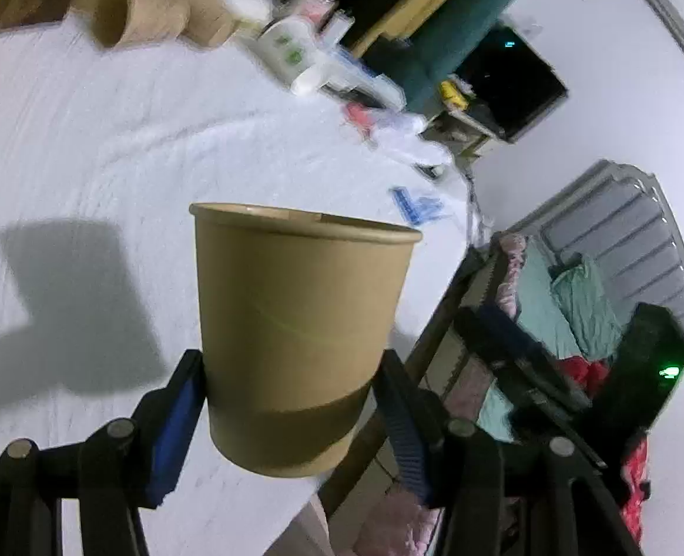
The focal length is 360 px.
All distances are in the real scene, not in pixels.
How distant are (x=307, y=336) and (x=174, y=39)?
0.407 metres

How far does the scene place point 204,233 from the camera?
88 mm

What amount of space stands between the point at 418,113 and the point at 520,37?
955 mm

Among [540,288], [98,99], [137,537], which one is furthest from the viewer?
[540,288]

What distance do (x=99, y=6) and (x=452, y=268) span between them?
50.2cm

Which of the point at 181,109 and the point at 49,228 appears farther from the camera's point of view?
the point at 181,109

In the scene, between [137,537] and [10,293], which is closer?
[137,537]

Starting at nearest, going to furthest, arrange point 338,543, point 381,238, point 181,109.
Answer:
point 381,238, point 181,109, point 338,543

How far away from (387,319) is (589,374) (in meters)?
1.598

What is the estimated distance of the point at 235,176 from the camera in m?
0.279

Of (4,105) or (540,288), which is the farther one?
(540,288)

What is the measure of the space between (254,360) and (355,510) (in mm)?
776

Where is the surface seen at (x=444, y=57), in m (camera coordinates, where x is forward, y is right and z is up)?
(0.891, 0.326, 0.634)

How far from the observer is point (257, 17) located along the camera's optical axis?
1.266ft

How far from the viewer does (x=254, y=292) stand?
8.4 cm

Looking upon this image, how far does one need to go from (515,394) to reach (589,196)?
6.982ft

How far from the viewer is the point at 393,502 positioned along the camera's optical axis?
26.06 inches

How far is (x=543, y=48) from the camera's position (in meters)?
1.460

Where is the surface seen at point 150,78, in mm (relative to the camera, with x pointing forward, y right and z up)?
(266, -174, 189)

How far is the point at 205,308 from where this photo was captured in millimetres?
96

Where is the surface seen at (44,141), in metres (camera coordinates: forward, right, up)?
(0.175, -0.204, 0.095)

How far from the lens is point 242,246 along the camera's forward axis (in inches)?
3.20

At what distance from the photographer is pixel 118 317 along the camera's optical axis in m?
0.171
